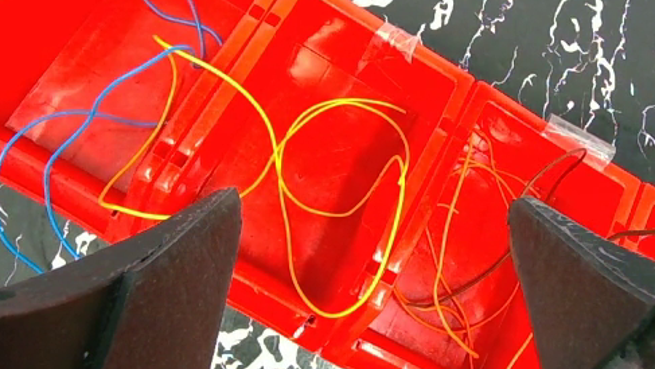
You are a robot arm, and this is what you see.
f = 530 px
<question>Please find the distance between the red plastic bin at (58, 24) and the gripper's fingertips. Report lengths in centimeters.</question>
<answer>27 centimetres</answer>
